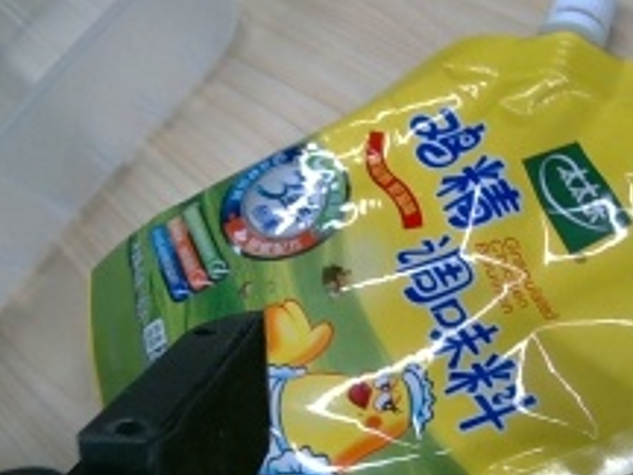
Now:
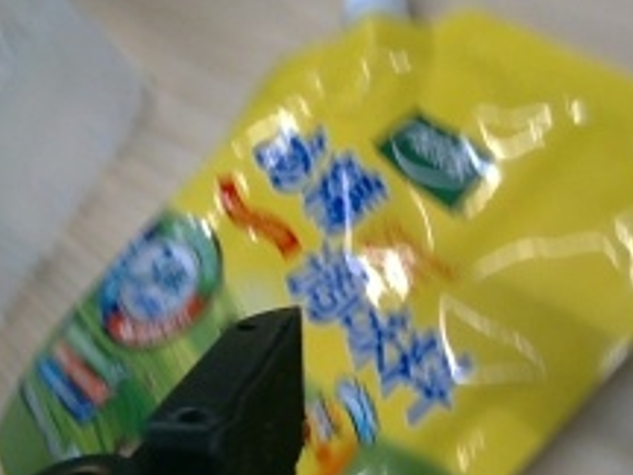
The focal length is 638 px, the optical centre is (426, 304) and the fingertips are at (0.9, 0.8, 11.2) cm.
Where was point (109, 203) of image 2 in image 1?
[195, 120]
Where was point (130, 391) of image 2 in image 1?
[225, 288]
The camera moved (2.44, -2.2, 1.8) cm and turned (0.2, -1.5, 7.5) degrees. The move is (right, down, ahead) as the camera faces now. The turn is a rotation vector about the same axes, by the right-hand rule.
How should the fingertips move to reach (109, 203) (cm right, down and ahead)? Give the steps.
In image 1: (195, 120)
Lens distortion: small
With the camera's turn undone = (195, 120) rotated by (-0.2, 1.5, -7.5) degrees = (192, 154)
Disparity in x = 192 - 109 = 83 px
Pixels from centre = 192 - 426 = -234 px
Depth = (focal length · move right - pixels from centre · move ahead) / disparity = (638 · 2.44 - (-234) · 1.8) / 83 = (1556.72 - (-421.2)) / 83 = 1977.92 / 83 = 23.8 cm
Right of the camera = (x - centre x) · depth / focal length = (109 - 426) · 23.8 / 638 = -11.8 cm
Down from the camera = (y - centre y) · depth / focal length = (203 - 304) · 23.8 / 638 = -3.8 cm
Offset = (right, down, depth) - fingertips = (-11.8, -3.8, 23.8) - (0.9, 0.8, 11.2) = (-12.7, -4.6, 12.6) cm
Would the fingertips close on that exact spot? no
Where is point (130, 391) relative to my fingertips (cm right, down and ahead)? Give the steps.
In image 1: (225, 288)
Lens distortion: small
With the camera's turn undone = (225, 288) rotated by (-0.2, 1.5, -7.5) degrees = (243, 315)
Disparity in x = 243 - 130 = 113 px
Pixels from centre = 243 - 426 = -183 px
Depth = (focal length · move right - pixels from centre · move ahead) / disparity = (638 · 2.44 - (-183) · 1.8) / 113 = (1556.72 - (-329.4)) / 113 = 1886.12 / 113 = 16.7 cm
Right of the camera = (x - centre x) · depth / focal length = (130 - 426) · 16.7 / 638 = -7.7 cm
Down from the camera = (y - centre y) · depth / focal length = (391 - 304) · 16.7 / 638 = 2.3 cm
Offset = (right, down, depth) - fingertips = (-7.7, 2.3, 16.7) - (0.9, 0.8, 11.2) = (-8.6, 1.5, 5.5) cm
Would the fingertips close on that exact spot? no
